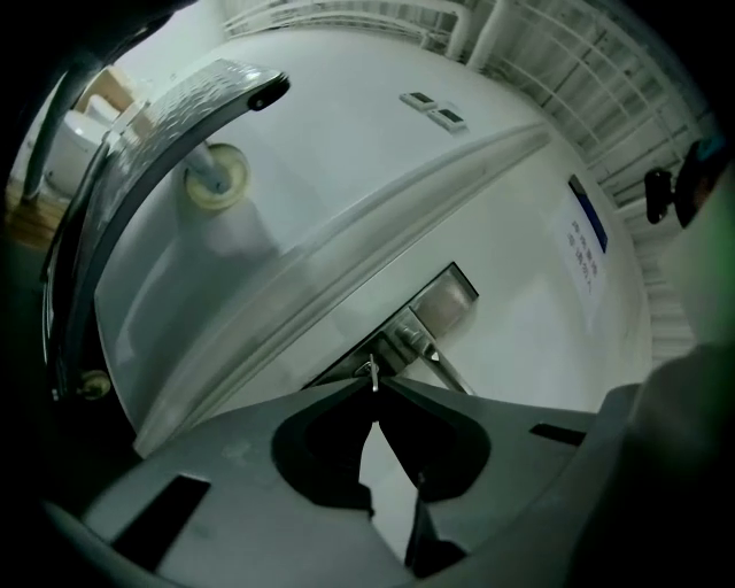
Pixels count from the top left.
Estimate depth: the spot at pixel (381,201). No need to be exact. 26 cm
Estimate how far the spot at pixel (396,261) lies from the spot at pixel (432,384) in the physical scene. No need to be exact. 19 cm
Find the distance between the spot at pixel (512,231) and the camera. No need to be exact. 27 cm
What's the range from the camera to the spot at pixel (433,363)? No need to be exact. 17 cm
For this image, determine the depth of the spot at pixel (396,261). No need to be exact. 24 cm
